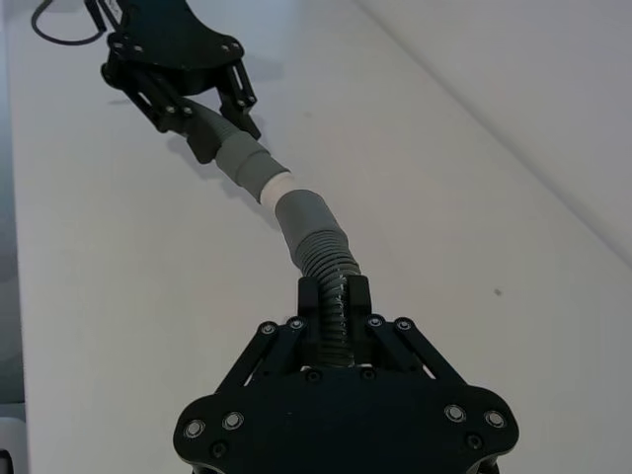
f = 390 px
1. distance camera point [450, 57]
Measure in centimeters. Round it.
53
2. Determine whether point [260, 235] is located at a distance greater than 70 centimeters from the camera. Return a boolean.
False
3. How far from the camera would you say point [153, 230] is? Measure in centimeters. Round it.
32
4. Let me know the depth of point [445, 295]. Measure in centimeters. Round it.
32
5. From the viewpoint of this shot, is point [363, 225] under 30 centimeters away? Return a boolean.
False
